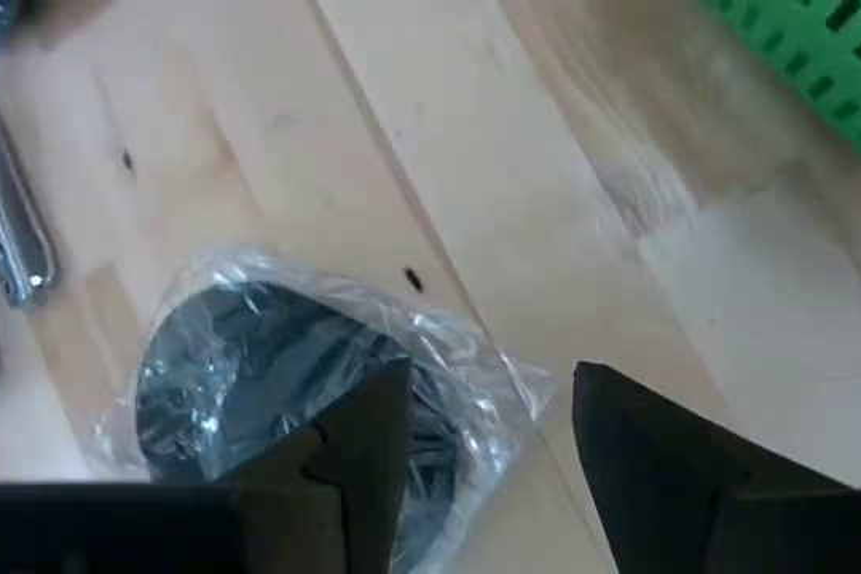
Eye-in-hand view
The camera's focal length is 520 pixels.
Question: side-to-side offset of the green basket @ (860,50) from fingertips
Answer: 6.4 centimeters to the right

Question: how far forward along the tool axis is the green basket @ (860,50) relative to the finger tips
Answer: About 0.6 centimeters

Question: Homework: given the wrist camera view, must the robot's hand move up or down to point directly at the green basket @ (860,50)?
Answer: Up

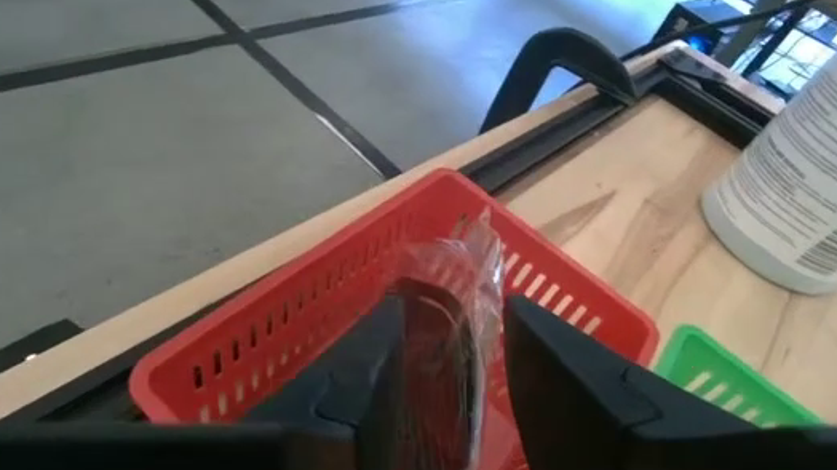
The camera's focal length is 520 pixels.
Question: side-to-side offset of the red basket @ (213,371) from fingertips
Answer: 7.2 centimeters to the left

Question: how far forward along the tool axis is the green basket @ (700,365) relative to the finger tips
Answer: About 7.6 centimeters

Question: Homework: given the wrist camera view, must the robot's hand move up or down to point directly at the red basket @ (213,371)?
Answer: Down

